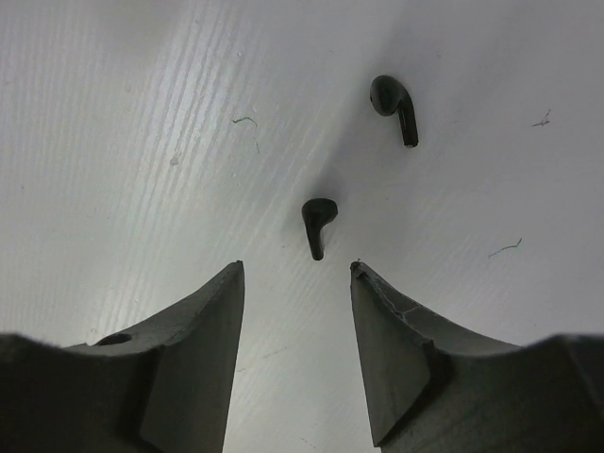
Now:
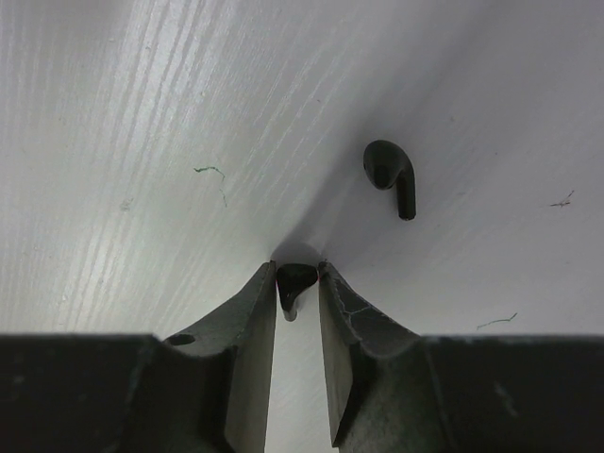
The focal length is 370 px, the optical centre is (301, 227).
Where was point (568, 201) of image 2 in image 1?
[547, 120]
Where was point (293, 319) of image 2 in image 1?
[320, 257]
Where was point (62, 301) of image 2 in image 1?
[115, 263]
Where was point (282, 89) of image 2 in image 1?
[301, 43]
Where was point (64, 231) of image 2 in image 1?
[122, 191]
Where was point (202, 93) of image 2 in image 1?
[239, 54]
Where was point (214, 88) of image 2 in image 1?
[248, 48]
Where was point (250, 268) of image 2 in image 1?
[280, 212]
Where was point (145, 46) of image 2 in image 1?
[195, 20]
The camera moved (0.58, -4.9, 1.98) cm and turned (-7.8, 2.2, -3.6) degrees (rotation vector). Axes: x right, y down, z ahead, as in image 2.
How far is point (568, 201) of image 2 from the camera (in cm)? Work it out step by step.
Same point in image 1: (547, 120)
Lens distortion: small
Corrected for the turn = (547, 120) rotated by (7.8, -2.2, 3.6) degrees = (546, 82)
Shift in y = 82 - 201 = -119 px
Pixels from centre = 82 - 227 = -145 px
Depth = (focal length · move down - pixels from centre · move ahead) / shift = (370 · (-4.9) - (-145) · 1.98) / (-119) = (-1813 - (-287.1)) / (-119) = -1525.9 / (-119) = 12.8 cm
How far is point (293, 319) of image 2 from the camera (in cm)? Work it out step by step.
Same point in image 1: (320, 257)
Lens distortion: small
Corrected for the turn = (320, 257) rotated by (7.8, -2.2, 3.6) degrees = (305, 207)
Shift in y = 207 - 319 = -112 px
Pixels from centre = 207 - 227 = -20 px
Depth = (focal length · move down - pixels from centre · move ahead) / shift = (370 · (-4.9) - (-20) · 1.98) / (-112) = (-1813 - (-39.6)) / (-112) = -1773.4 / (-112) = 15.8 cm
